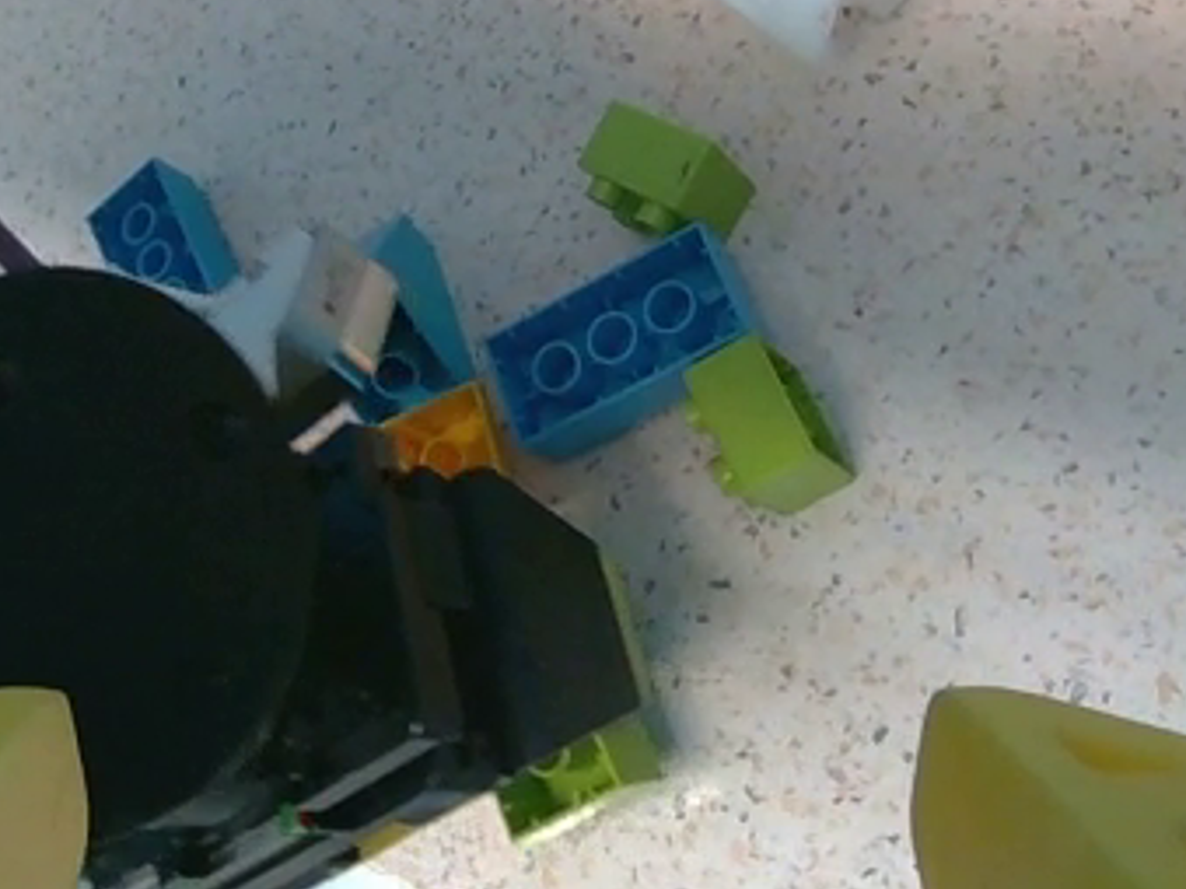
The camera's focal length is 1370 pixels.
<question>Along its longest axis, how long is the green lego seen at (659, 176) in centimeters? Digits only.</question>
<answer>4.1</answer>
<question>Range to the small green brick seen at (620, 757) in centimeters? Digits only.</question>
<answer>30.0</answer>
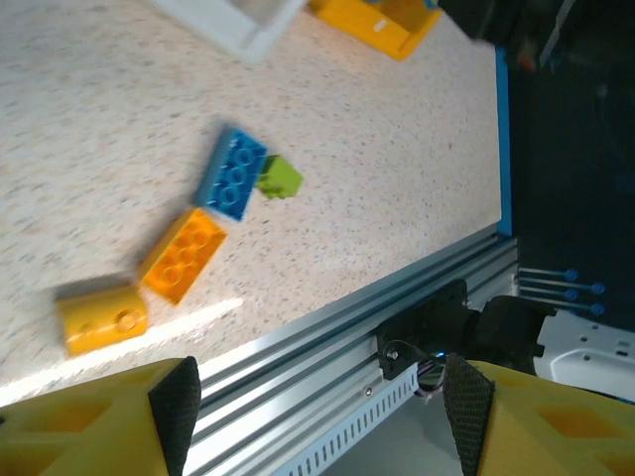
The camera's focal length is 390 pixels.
<question>Along its longest axis, how long is the blue lego seen at (239, 156) in centimeters? Digits only.</question>
<answer>6.2</answer>
<question>Range to the lime green brick seen at (281, 180) in centimeters? Digits only.</question>
<answer>30.3</answer>
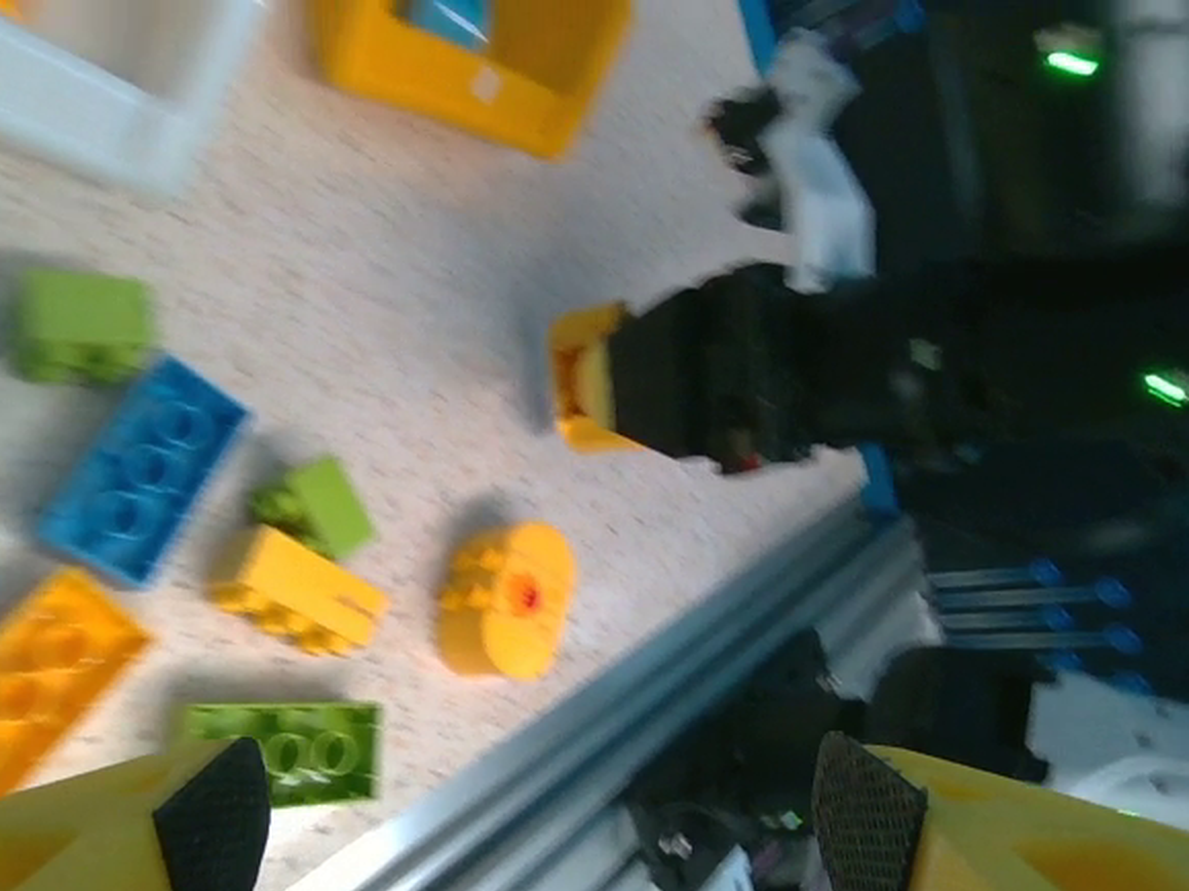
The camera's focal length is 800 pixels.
<question>Range to the yellow bin seen at (524, 93) in centimeters? Digits only.</question>
<answer>33.6</answer>
